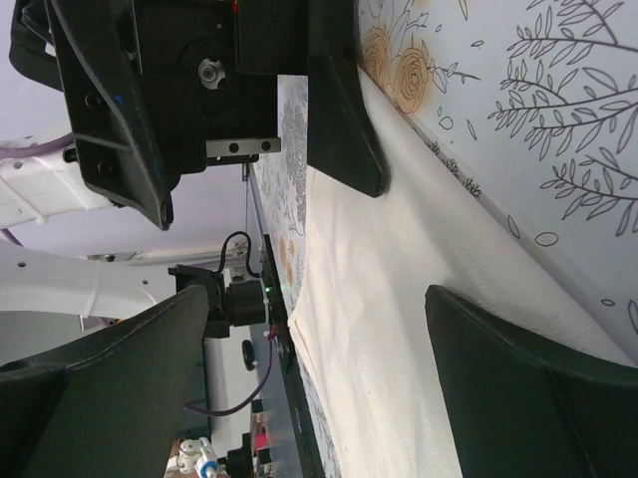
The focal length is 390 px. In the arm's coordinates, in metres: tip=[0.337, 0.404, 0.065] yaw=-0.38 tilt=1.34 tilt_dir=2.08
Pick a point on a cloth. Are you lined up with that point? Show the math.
Cloth: at (377, 251)
Spot straight below the gripper: (426, 282)
Offset right in the image ≈ -0.046 m
Offset up in the image ≈ 0.002 m
Image right, in the arm's axes = (cos(yaw), sin(yaw)) = (cos(-0.38), sin(-0.38)) = (0.929, -0.371)
Image up, in the arm's axes = (-sin(yaw), cos(yaw)) = (0.371, 0.929)
Move = offset right × image right + offset up × image up = -0.046 × (0.929, -0.371) + 0.002 × (0.371, 0.929) = (-0.042, 0.019) m
Target = tip + move = (0.337, 0.404) + (-0.042, 0.019) = (0.295, 0.423) m
Length of the move = √((-0.042)² + 0.019²) = 0.046 m
Lined up (within 0.02 m)? 0.046 ≥ 0.02, so no
